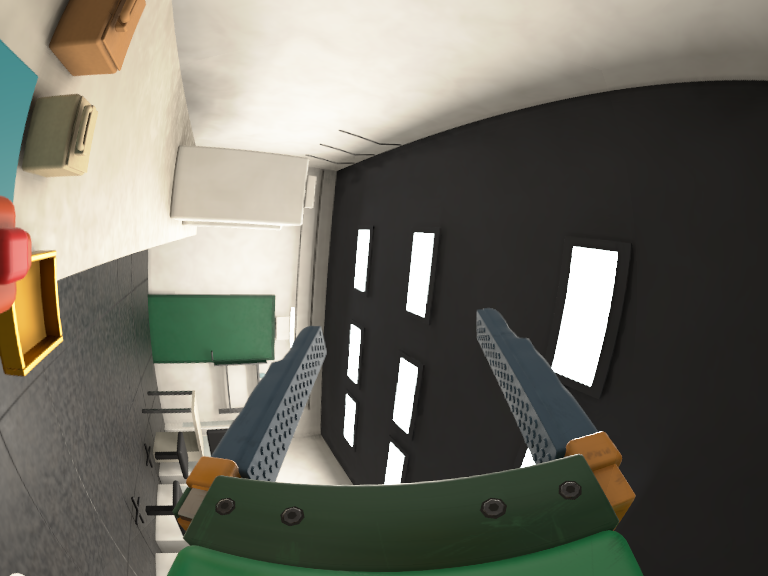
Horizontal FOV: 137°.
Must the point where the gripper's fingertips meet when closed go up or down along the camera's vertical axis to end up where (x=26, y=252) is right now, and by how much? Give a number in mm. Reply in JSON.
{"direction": "up", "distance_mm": 36}

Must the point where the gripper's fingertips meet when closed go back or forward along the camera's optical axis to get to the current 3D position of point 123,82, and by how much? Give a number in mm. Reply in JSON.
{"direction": "forward", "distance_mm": 252}

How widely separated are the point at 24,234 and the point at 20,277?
0.016 metres

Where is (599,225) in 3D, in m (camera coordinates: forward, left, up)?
(1.560, -1.253, 0.363)

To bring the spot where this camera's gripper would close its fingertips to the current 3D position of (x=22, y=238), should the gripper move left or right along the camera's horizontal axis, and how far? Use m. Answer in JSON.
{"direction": "left", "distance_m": 0.139}

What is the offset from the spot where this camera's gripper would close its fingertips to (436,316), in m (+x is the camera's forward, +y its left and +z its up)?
(2.740, -0.471, -0.237)

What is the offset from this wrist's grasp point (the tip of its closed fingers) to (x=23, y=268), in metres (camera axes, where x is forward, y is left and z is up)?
(-0.103, 0.140, 0.030)

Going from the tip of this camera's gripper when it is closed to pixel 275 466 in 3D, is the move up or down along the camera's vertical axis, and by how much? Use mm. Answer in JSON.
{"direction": "down", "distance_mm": 34}

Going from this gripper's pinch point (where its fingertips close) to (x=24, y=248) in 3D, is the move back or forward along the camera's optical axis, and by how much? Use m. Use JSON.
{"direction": "back", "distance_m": 0.103}

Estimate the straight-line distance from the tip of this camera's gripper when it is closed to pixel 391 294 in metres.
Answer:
3.438

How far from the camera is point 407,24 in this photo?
47.84 inches

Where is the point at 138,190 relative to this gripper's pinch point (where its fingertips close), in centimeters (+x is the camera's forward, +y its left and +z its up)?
(56.2, 73.3, 31.1)

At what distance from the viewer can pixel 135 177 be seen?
67.7 centimetres

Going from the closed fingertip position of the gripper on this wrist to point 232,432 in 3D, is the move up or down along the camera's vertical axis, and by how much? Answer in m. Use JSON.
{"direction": "down", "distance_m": 0.022}

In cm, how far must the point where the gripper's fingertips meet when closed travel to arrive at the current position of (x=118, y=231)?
79.9

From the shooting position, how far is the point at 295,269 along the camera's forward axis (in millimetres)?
5169

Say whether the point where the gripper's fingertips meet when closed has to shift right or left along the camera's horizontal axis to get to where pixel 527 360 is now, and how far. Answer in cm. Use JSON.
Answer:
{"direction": "right", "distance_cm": 4.4}

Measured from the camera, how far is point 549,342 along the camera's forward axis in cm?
183.7
